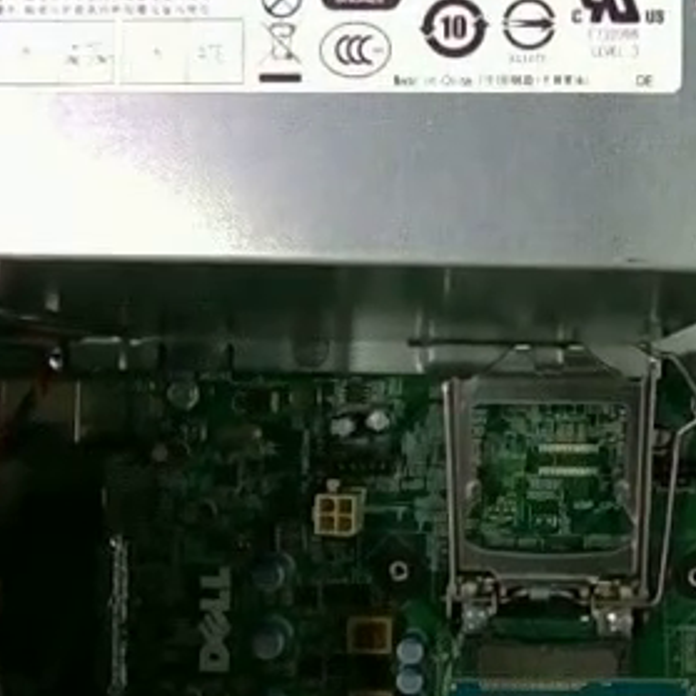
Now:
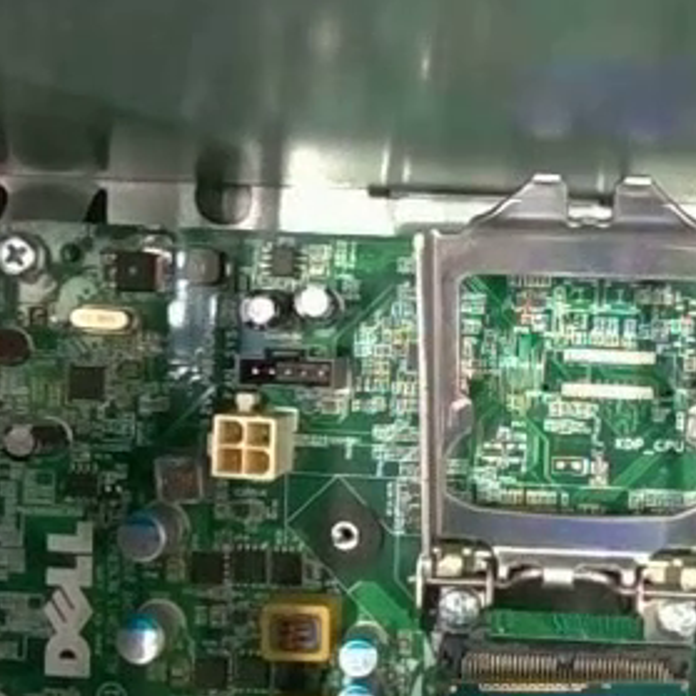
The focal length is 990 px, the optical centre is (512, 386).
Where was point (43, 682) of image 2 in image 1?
[198, 676]
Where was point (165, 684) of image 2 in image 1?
[280, 675]
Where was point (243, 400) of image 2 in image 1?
[331, 484]
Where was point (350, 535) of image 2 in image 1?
[402, 570]
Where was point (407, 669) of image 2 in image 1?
[442, 659]
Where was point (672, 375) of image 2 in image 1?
[610, 459]
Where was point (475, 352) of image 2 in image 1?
[481, 448]
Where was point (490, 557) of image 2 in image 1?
[494, 582]
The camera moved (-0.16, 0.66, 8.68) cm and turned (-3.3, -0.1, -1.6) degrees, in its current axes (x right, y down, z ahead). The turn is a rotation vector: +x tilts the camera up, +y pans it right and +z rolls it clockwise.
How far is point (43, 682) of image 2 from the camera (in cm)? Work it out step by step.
Match in image 1: (198, 676)
Lens distortion: small
With the camera's turn undone = (198, 676) rotated by (3.3, 0.1, 1.6) degrees = (197, 606)
Shift in x = 197 - 43 = 154 px
Pixels from centre = 197 - 512 = -315 px
Depth = (focal length * move right - pixels from centre * move ahead) / shift = (990 * (-0.16) - (-315) * 8.68) / 154 = (-158.4 - (-2734.2)) / 154 = 2575.8 / 154 = 16.7 cm
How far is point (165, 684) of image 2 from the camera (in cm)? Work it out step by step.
Match in image 1: (280, 675)
Lens distortion: small
With the camera's turn undone = (280, 675) rotated by (3.3, 0.1, 1.6) degrees = (278, 608)
Shift in x = 278 - 165 = 113 px
Pixels from centre = 278 - 512 = -234 px
Depth = (focal length * move right - pixels from centre * move ahead) / shift = (990 * (-0.16) - (-234) * 8.68) / 113 = (-158.4 - (-2031.12)) / 113 = 1872.72 / 113 = 16.6 cm
